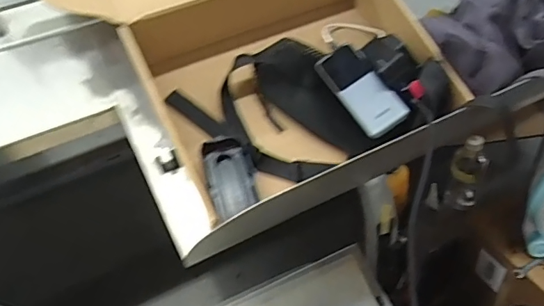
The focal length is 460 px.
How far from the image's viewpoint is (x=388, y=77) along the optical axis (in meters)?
0.52

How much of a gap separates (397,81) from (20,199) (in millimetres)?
1171

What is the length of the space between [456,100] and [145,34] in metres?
0.37

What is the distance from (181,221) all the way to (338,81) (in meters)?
0.25

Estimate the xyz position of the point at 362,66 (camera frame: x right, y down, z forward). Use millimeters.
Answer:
(111, -104, 554)

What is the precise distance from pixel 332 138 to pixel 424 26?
176mm

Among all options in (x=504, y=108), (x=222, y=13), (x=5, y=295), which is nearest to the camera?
(x=504, y=108)

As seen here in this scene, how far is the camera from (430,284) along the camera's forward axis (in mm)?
949

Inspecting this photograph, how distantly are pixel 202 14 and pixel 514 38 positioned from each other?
0.40 metres

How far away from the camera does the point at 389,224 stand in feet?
2.25

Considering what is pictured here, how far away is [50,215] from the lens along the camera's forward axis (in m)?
1.37

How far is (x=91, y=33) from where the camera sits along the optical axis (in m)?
0.65

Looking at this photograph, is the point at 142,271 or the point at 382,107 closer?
the point at 382,107

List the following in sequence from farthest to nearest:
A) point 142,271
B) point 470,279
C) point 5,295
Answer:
1. point 142,271
2. point 5,295
3. point 470,279

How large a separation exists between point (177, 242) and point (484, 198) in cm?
74.2

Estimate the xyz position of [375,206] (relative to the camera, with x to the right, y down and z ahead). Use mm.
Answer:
(164, 84, 712)

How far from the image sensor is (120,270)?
144.0cm

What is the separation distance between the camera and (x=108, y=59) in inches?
25.70

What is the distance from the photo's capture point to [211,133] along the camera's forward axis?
57.5 centimetres

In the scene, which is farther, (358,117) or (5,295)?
(5,295)

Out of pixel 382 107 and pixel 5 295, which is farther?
pixel 5 295

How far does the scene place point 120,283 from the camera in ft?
4.72

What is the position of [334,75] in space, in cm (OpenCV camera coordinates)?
(7.8, -9.5, 56.6)
